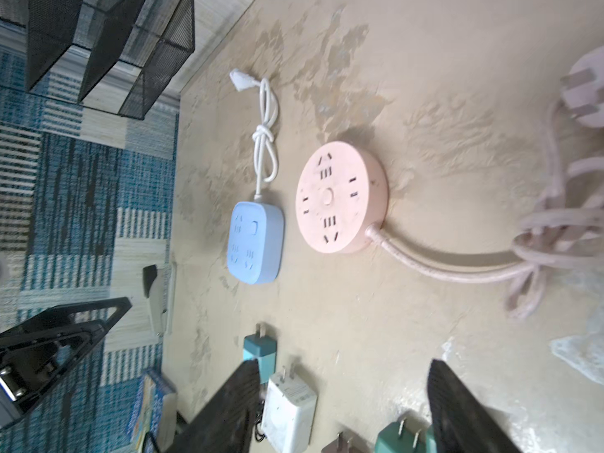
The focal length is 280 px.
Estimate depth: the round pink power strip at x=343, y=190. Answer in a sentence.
Its depth is about 25.6 cm.
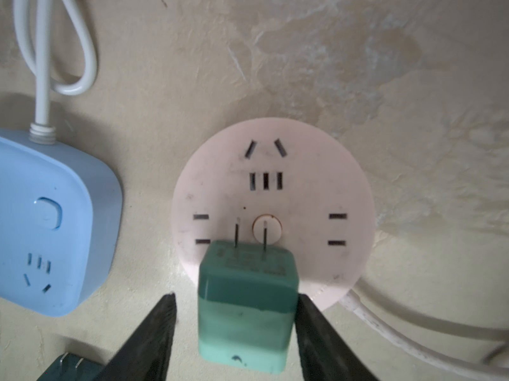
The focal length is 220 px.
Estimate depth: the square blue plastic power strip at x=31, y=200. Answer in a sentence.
Its depth is about 11.9 cm.
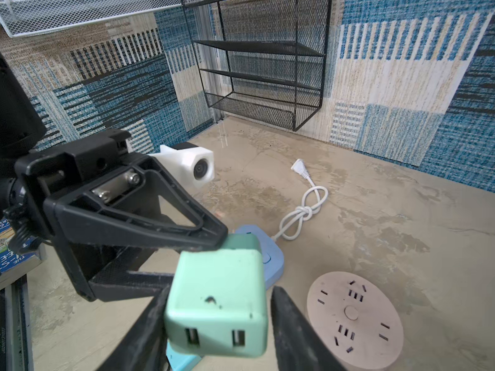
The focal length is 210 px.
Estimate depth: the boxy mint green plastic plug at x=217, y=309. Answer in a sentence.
Its depth is about 7.7 cm.
